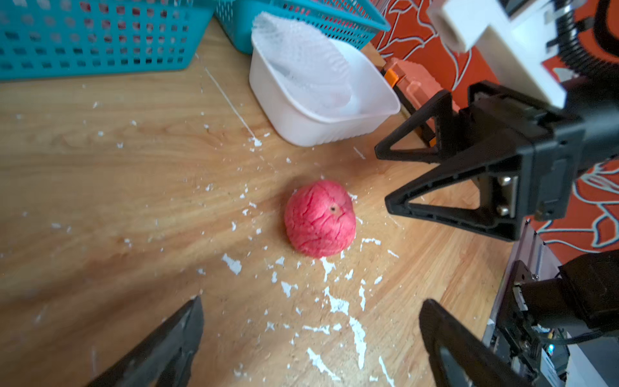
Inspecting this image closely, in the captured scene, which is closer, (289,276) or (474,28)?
(474,28)

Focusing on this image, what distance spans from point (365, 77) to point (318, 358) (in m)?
0.420

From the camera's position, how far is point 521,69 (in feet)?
0.426

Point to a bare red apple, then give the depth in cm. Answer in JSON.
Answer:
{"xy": [319, 218], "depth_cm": 18.7}

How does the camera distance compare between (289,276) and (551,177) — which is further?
(289,276)

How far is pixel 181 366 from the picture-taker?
82 millimetres

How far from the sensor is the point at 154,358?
68 millimetres

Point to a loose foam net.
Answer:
[308, 57]

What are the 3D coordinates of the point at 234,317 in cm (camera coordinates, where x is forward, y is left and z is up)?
(17.2, 6.3, -9.7)

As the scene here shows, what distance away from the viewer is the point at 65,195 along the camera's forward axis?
159 mm

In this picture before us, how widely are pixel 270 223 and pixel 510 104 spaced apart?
0.706ft

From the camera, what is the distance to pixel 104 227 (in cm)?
16.1

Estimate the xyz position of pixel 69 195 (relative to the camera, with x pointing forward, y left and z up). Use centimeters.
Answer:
(16.0, 18.1, -0.6)

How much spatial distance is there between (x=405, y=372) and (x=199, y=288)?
211mm

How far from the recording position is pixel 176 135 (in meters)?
0.224

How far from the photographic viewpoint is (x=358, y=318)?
0.726ft

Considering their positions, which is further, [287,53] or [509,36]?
[287,53]

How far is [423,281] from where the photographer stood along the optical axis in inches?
11.41

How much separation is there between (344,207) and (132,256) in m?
0.170
